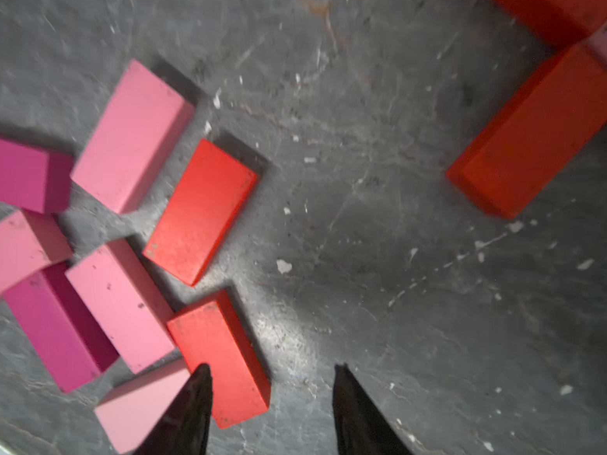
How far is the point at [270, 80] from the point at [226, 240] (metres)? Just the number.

0.077

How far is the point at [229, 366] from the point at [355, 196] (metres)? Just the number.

0.102

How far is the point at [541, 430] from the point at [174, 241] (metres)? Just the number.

0.212

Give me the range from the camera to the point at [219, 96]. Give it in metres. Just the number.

0.124

